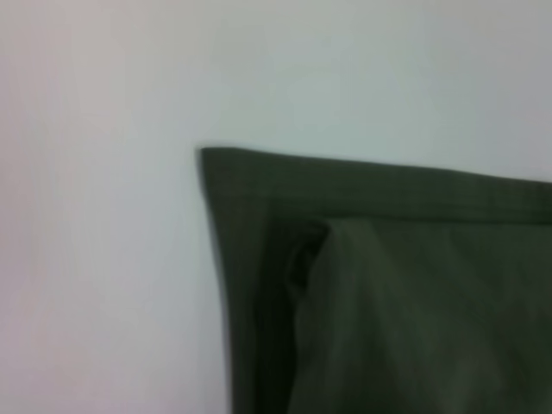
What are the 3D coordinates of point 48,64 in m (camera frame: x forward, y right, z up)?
(0.186, -0.078, 0.051)

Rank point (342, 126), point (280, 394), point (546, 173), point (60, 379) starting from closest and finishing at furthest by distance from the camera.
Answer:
1. point (60, 379)
2. point (280, 394)
3. point (342, 126)
4. point (546, 173)

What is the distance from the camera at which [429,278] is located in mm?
254

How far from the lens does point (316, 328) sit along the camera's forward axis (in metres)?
0.21

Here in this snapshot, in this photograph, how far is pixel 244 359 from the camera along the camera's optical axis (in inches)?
7.94

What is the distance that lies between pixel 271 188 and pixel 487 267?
0.13 m

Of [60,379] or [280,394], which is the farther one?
[280,394]

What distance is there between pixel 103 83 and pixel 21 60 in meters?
0.03

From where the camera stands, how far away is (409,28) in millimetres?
287

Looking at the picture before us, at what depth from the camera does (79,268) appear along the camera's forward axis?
17.8 cm

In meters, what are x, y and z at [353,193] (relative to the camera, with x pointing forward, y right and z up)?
(0.245, 0.039, 0.008)

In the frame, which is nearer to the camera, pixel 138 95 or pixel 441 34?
pixel 138 95

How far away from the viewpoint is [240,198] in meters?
0.21

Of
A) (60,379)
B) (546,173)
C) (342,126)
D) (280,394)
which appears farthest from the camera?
(546,173)

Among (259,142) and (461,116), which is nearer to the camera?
(259,142)

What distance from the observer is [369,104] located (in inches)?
10.29

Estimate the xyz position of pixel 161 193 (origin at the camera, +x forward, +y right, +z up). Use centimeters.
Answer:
(19.8, -4.1, 0.6)

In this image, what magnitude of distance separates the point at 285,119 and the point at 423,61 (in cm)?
10.2

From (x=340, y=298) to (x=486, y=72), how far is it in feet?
0.61

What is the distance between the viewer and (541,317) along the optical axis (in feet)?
0.95

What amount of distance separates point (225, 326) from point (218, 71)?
10.5 cm

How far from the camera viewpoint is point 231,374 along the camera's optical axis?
0.20 meters

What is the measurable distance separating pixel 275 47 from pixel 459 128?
0.390 feet
